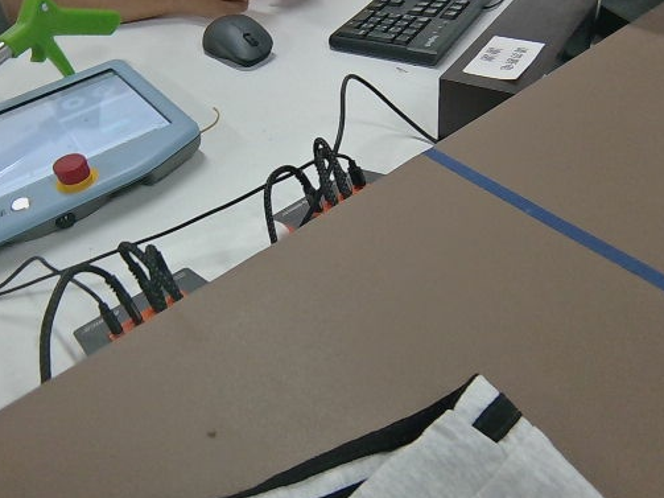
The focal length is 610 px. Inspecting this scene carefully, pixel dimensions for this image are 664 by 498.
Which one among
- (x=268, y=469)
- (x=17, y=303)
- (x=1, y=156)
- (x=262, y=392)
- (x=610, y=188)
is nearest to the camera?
(x=268, y=469)

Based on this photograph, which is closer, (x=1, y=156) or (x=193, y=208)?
(x=193, y=208)

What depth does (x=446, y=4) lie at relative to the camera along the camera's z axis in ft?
2.538

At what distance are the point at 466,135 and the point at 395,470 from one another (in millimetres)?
247

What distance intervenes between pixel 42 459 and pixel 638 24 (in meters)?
0.532

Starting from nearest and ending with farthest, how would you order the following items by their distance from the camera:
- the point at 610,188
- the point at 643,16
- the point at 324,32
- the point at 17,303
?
the point at 610,188 → the point at 17,303 → the point at 643,16 → the point at 324,32

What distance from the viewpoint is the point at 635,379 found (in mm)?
270

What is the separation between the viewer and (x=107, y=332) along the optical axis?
1.374 ft

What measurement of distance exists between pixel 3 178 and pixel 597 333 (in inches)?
20.20

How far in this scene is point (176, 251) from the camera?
50.9cm

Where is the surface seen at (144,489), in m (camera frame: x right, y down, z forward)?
(-0.077, 0.098, 0.254)

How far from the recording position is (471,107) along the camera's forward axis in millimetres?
543

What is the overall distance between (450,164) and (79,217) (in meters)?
0.338

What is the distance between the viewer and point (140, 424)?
276 mm

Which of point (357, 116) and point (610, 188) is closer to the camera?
point (610, 188)

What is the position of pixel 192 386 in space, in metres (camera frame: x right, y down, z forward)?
(-0.065, 0.064, 0.288)

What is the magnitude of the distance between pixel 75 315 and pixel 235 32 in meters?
0.426

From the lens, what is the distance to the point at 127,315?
426mm

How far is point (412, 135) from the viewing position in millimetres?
603

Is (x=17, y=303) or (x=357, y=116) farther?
(x=357, y=116)

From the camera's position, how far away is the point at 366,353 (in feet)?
0.960

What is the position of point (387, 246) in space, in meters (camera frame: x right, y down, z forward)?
(0.031, -0.002, 0.344)

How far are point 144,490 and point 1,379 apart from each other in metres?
0.234
